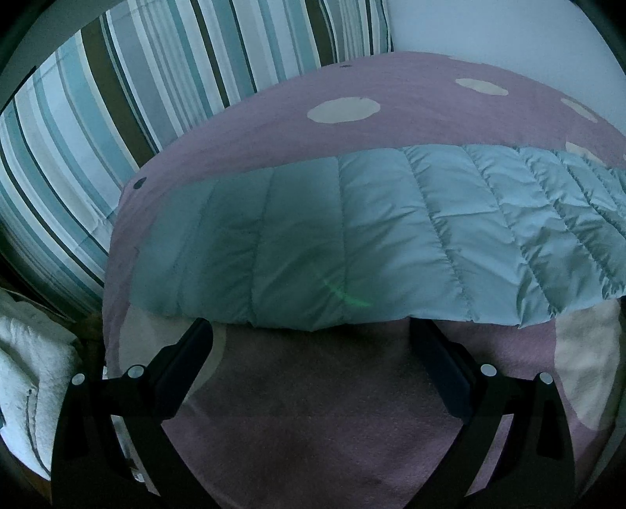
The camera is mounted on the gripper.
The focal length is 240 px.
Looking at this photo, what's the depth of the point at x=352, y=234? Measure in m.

I'd say 0.122m.

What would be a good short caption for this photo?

Gripper facing blue quilted fabric on spotted bedding

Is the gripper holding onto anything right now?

The gripper's fingers are spread apart and don't appear to be holding anything.

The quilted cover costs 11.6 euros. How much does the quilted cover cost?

The quilted cover costs 11.6 euros.

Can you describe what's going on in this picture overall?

A robot's or hand-held gripper with two dark fingers is facing a soft mauve fabric surface with pale spots. A light blue quilted item lies across the fabric, with striped fabric behind it at the upper left. Some whitish cloth is also visible at the left edge.

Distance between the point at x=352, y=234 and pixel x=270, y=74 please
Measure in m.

About 0.614m, straight-line.

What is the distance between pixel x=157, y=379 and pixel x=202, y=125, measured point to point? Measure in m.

About 0.553m, straight-line.

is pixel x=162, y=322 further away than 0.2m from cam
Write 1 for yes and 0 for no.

0

